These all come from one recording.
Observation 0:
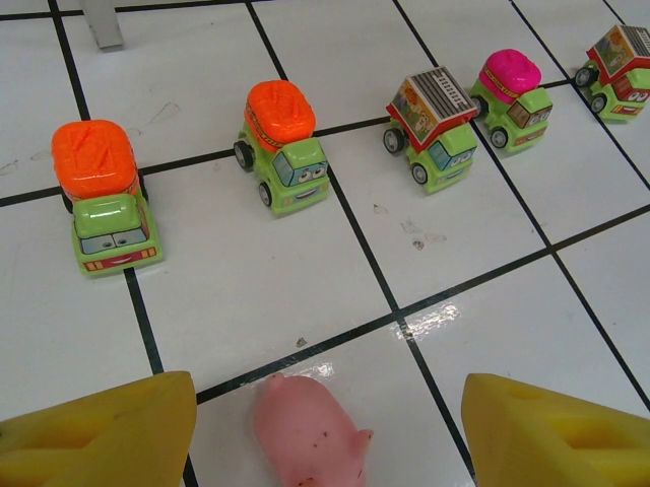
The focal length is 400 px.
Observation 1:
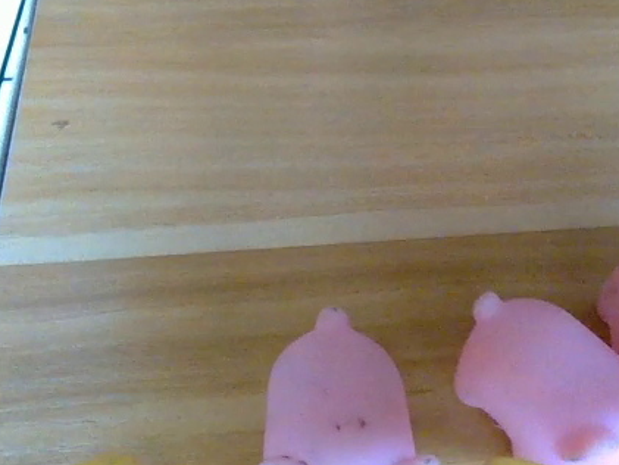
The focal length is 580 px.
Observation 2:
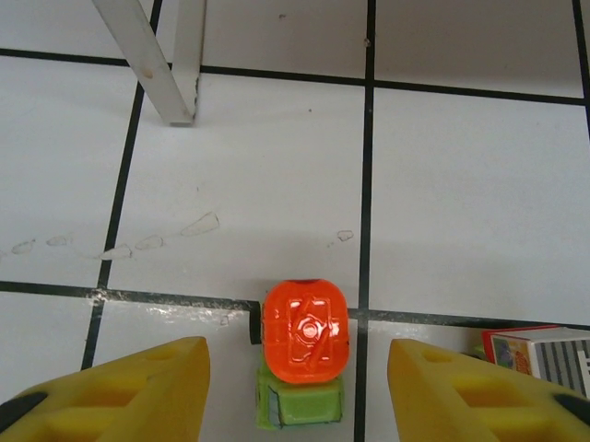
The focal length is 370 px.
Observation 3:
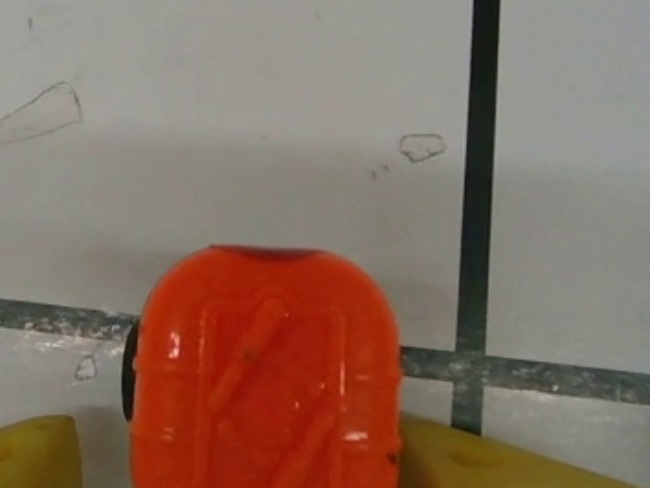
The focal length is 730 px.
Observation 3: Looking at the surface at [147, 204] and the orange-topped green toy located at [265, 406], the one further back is the surface at [147, 204].
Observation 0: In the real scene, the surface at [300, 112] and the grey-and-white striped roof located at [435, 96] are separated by three inches, point to point.
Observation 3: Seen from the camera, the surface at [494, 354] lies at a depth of four inches.
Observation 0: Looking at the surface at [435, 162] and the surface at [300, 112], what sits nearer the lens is the surface at [300, 112].
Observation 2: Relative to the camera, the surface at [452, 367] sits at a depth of three inches.
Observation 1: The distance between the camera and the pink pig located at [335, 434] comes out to four inches.
